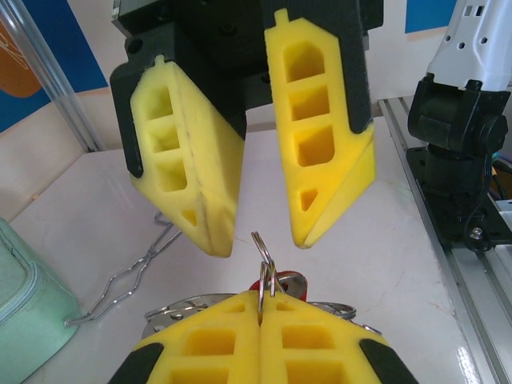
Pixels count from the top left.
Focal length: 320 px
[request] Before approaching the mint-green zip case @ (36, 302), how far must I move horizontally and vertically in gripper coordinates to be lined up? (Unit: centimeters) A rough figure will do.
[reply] 22 to the left, 16 down
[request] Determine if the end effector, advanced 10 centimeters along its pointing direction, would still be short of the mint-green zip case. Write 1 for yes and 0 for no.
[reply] 1
